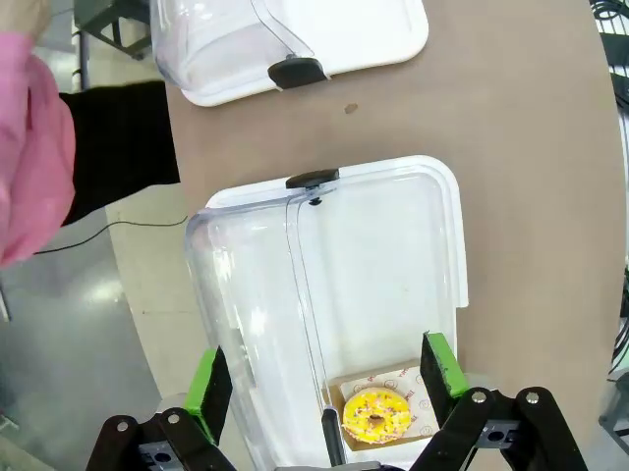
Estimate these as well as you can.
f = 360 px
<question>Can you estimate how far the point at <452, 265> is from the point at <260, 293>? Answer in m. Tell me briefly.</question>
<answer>0.24m</answer>
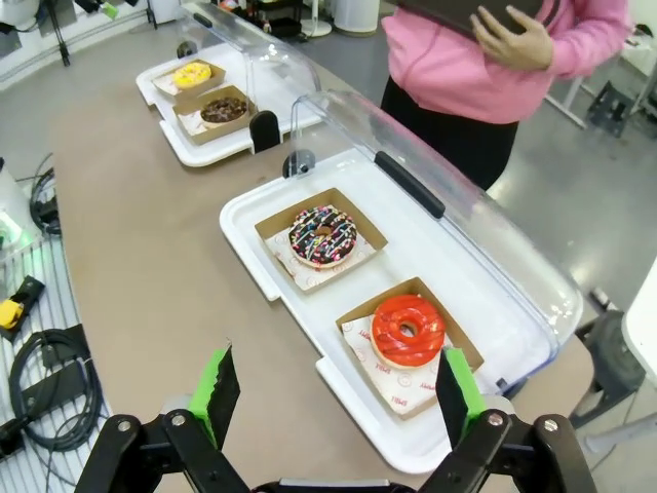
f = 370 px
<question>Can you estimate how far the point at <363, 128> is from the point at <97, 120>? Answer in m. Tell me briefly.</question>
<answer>0.69m</answer>
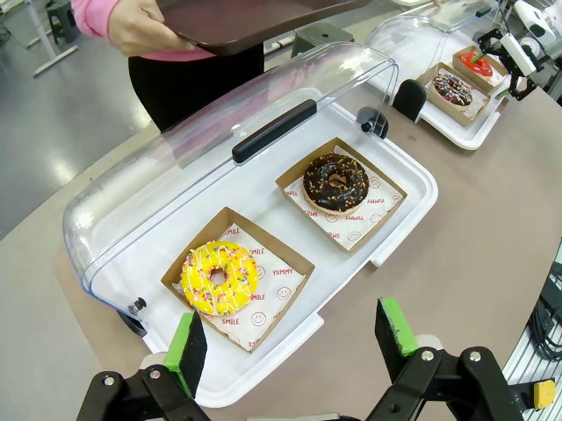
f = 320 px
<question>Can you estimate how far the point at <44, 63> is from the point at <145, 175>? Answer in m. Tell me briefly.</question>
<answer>3.21m</answer>
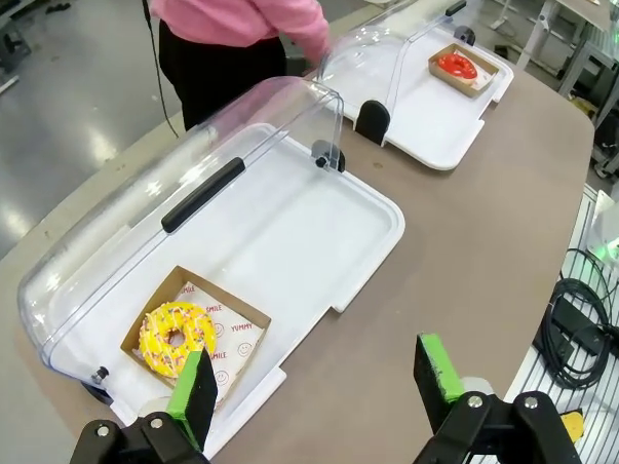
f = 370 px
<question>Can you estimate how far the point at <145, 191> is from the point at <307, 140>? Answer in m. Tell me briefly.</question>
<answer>0.27m</answer>
